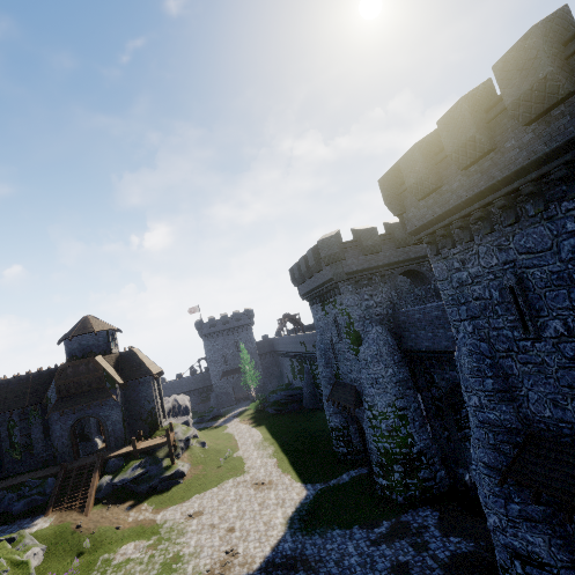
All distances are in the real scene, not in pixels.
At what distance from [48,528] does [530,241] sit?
3397cm

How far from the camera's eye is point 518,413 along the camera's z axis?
13190mm

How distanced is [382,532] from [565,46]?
73.1 ft

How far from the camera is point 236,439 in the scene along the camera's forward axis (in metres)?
44.7

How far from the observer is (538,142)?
9.64 metres

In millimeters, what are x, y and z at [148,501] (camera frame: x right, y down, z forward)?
(-11253, 17180, 30266)

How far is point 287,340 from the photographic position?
61986mm

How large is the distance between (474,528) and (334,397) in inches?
501

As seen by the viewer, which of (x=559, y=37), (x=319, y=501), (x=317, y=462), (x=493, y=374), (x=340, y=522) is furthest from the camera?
(x=317, y=462)

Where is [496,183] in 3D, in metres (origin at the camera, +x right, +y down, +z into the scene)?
(6.18, -3.11, 11.13)

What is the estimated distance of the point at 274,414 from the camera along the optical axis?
2124 inches

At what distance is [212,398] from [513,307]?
6598 cm

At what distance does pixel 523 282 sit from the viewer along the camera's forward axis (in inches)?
463

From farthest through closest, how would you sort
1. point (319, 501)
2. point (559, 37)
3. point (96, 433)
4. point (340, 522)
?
point (96, 433)
point (319, 501)
point (340, 522)
point (559, 37)

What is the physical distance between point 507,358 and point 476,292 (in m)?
2.42

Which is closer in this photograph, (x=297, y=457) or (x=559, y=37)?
(x=559, y=37)

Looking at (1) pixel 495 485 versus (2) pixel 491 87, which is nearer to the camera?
(2) pixel 491 87

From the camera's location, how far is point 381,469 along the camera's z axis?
80.5 ft

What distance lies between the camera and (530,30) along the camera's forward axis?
8.57m

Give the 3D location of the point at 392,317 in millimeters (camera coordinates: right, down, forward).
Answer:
(7208, 2028, 26093)

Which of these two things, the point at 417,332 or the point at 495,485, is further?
the point at 417,332

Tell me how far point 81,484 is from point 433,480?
27.1m

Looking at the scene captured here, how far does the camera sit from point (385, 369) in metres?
24.5
